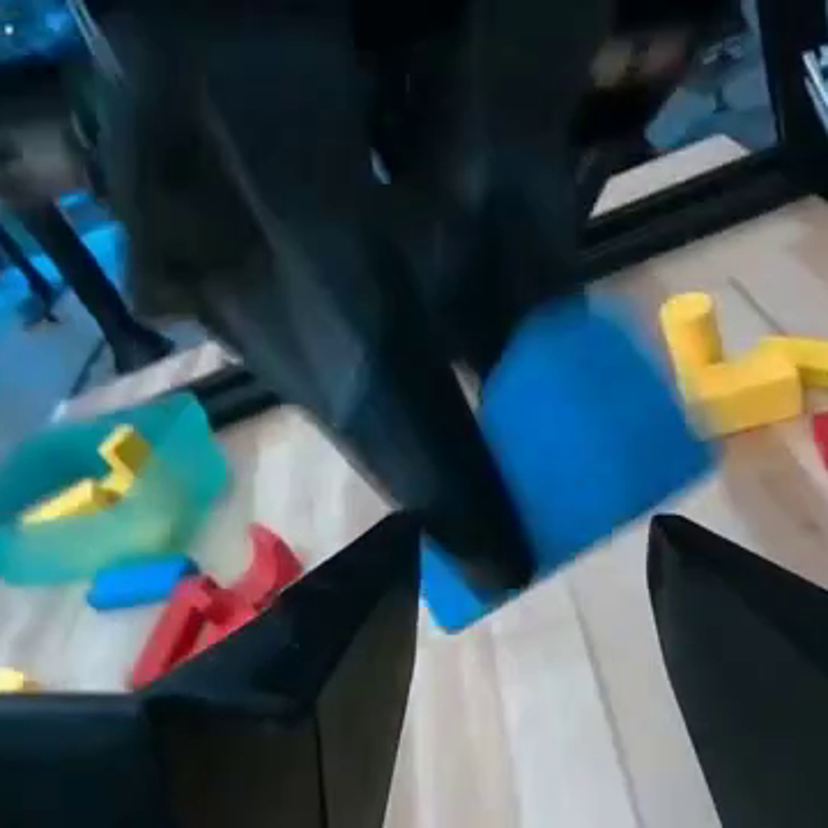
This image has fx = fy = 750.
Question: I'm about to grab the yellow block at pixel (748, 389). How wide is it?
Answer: approximately 5 centimeters

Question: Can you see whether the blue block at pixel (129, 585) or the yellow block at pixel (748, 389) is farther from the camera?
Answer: the blue block

